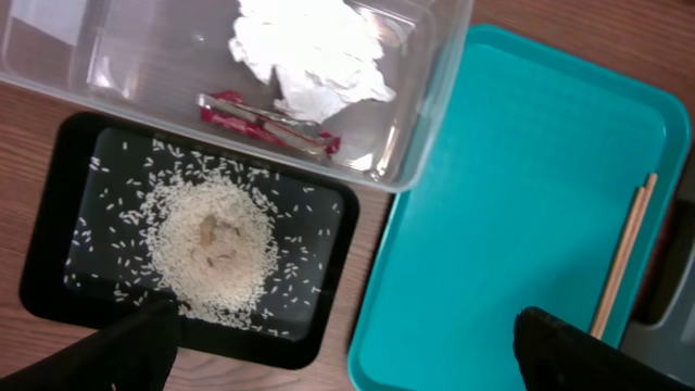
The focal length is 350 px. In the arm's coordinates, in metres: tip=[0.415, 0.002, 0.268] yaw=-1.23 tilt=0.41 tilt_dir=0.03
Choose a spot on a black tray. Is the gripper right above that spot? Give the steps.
Black tray: at (66, 297)
Spot straight below the gripper: (312, 211)
Gap right in the picture ≈ -0.238 m
Gap up in the picture ≈ -0.083 m
Picture right, in the arm's axes = (cos(yaw), sin(yaw)) = (cos(-1.23), sin(-1.23)) = (0.334, -0.942)
Picture up, in the arm's axes = (-sin(yaw), cos(yaw)) = (0.942, 0.334)
Move = gap right × picture right + gap up × picture up = -0.238 × (0.334, -0.942) + (-0.083) × (0.942, 0.334) = (-0.158, 0.196) m
Goal = tip + move = (0.415, 0.002) + (-0.158, 0.196) = (0.257, 0.198) m
Length of the move = √((-0.158)² + 0.196²) = 0.252 m
Lined up (within 0.02 m)? 0.252 ≥ 0.02, so no
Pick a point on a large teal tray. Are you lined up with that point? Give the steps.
Large teal tray: at (560, 130)
Spot straight below the gripper: (312, 211)
Gap right in the picture ≈ 0.274 m
Gap up in the picture ≈ 0.091 m
Picture right, in the arm's axes = (cos(yaw), sin(yaw)) = (cos(-1.23), sin(-1.23)) = (0.334, -0.942)
Picture up, in the arm's axes = (-sin(yaw), cos(yaw)) = (0.942, 0.334)
Move = gap right × picture right + gap up × picture up = 0.274 × (0.334, -0.942) + 0.091 × (0.942, 0.334) = (0.177, -0.228) m
Goal = tip + move = (0.415, 0.002) + (0.177, -0.228) = (0.592, -0.226) m
Length of the move = √(0.177² + (-0.228)²) = 0.289 m
Lined up (within 0.02 m)? 0.289 ≥ 0.02, so no
